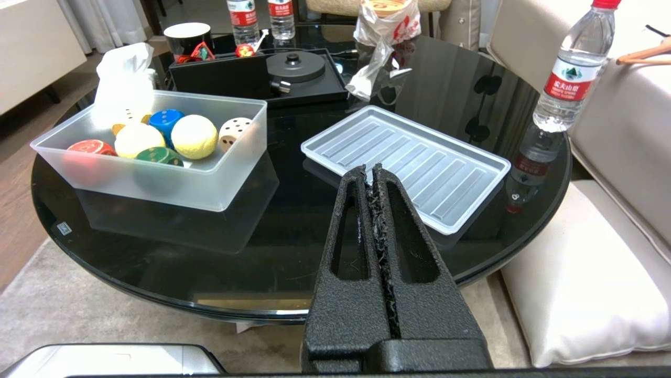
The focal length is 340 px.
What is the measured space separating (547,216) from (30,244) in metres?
1.212

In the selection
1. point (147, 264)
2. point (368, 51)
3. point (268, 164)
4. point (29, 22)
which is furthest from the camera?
point (29, 22)

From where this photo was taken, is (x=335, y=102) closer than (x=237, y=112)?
No

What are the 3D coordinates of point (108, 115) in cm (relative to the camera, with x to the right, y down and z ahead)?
(-35.7, -11.9, 52.7)

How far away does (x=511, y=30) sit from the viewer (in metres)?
1.274

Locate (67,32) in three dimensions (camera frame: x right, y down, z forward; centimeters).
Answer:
(-124.4, -73.7, 155.0)

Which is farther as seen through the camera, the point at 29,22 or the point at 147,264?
the point at 29,22

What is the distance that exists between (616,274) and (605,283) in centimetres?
3.3

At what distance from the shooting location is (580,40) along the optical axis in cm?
55.2

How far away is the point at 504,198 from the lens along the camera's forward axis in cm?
50.7

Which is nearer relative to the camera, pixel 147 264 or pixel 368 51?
pixel 147 264

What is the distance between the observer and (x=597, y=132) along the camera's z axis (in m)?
0.842

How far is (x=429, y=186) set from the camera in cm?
51.9

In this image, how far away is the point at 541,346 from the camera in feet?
2.170

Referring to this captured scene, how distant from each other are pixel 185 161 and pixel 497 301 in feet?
2.402

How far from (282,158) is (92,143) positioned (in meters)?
0.264

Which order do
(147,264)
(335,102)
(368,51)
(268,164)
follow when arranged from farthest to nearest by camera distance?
1. (368,51)
2. (335,102)
3. (268,164)
4. (147,264)

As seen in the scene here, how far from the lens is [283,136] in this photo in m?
0.588

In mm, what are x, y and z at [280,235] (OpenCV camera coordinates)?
(-72, 56, 435)

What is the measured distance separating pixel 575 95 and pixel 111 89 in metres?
0.816

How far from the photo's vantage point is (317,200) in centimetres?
47.8

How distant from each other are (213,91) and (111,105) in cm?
17.1

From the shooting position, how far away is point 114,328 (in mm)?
736
